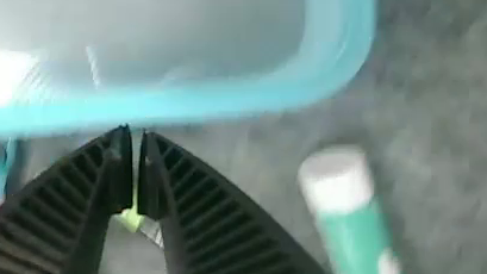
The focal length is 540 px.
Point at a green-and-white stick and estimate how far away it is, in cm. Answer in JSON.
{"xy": [361, 240], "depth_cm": 16.1}
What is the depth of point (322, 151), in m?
0.175
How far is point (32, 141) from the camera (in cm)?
18.1
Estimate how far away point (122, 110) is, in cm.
17.4
